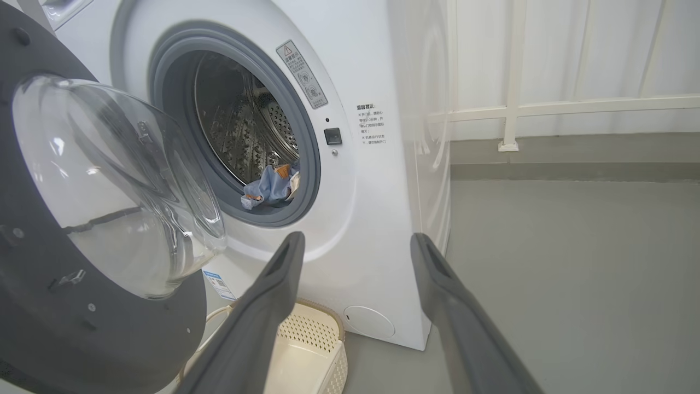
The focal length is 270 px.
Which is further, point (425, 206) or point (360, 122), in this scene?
point (425, 206)

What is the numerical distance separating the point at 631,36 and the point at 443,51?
742mm

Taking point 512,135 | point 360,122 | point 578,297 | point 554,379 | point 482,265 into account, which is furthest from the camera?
point 512,135

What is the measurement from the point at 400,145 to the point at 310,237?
0.246m

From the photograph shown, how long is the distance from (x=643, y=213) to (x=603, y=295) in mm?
365

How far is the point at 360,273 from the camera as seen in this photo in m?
0.435

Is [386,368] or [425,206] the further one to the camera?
[386,368]

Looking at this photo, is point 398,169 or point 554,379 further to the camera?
point 554,379

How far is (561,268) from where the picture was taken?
59.6cm

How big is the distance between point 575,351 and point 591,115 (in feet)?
2.892

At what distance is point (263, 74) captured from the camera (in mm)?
329

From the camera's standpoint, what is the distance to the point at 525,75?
900 mm

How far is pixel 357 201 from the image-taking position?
1.195 feet

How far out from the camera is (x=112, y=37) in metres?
0.381

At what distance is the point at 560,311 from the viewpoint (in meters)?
0.508

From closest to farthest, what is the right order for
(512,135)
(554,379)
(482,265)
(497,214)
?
1. (554,379)
2. (482,265)
3. (497,214)
4. (512,135)

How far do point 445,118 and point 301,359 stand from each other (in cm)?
59.3

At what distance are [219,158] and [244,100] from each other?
0.680ft

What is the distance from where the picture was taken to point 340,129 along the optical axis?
33.4cm

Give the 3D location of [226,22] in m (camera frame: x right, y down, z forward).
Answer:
(-0.145, -0.209, 0.319)

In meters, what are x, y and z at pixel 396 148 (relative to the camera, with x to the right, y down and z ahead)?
(0.057, -0.053, 0.302)

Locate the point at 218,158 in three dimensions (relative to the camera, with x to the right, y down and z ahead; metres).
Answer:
(-0.264, -0.074, 0.553)

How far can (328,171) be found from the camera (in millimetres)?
379
